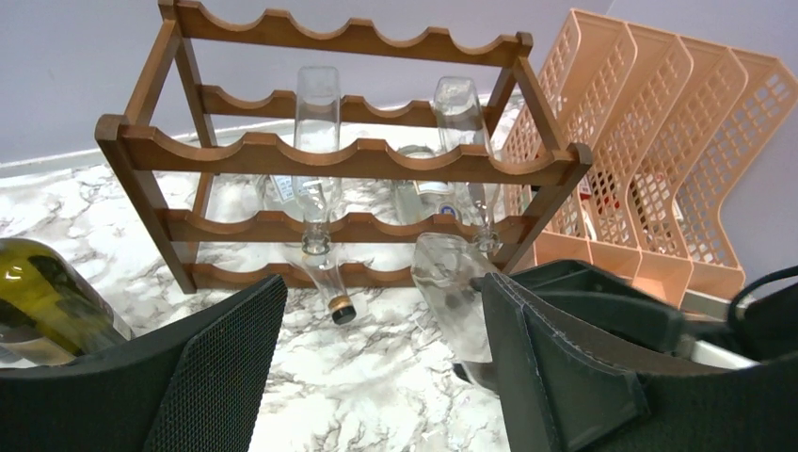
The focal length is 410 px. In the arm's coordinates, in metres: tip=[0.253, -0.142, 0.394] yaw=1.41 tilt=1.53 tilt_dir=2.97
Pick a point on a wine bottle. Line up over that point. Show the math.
Wine bottle: pixel (62, 324)
Where the gripper would land: below the picture
Offset right in the picture ~ -0.251 m
Offset up in the picture ~ 0.077 m
Picture right, in the arm's axes = (cos(yaw), sin(yaw)) = (cos(1.41), sin(1.41)) = (0.160, 0.987)
Picture up, in the arm's axes = (-sin(yaw), cos(yaw)) = (-0.987, 0.160)
Move = offset right * picture right + offset up * picture up = -0.251 * (0.160, 0.987) + 0.077 * (-0.987, 0.160) = (-0.116, -0.235) m
Goal = tip + move = (0.253, -0.142) + (-0.116, -0.235) = (0.137, -0.377) m
Length of the move = sqrt((-0.116)**2 + (-0.235)**2) = 0.262 m
Lined up to begin with (within 0.02 m)? 0.262 >= 0.02, so no
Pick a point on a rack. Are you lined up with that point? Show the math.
Rack: pixel (139, 150)
Where the gripper would land: below the picture
Offset right in the picture ~ -0.187 m
Offset up in the picture ~ 0.178 m
Picture right, in the arm's axes = (cos(yaw), sin(yaw)) = (cos(1.41), sin(1.41)) = (0.160, 0.987)
Picture up, in the arm's axes = (-sin(yaw), cos(yaw)) = (-0.987, 0.160)
Move = offset right * picture right + offset up * picture up = -0.187 * (0.160, 0.987) + 0.178 * (-0.987, 0.160) = (-0.206, -0.156) m
Goal = tip + move = (0.253, -0.142) + (-0.206, -0.156) = (0.047, -0.298) m
Length of the move = sqrt((-0.206)**2 + (-0.156)**2) = 0.258 m
Lined up (within 0.02 m)? 0.258 >= 0.02, so no
